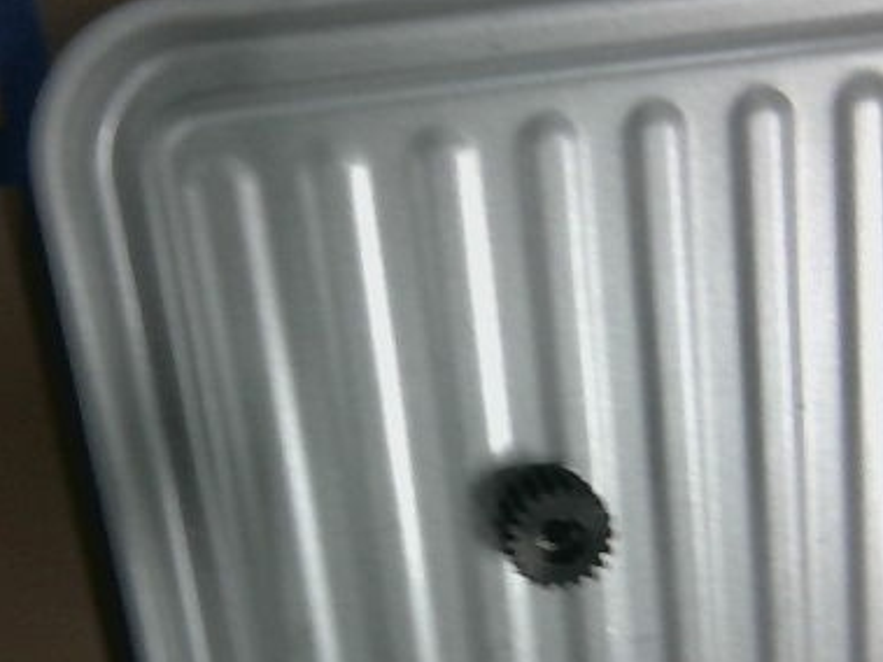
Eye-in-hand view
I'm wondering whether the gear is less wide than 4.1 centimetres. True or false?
true
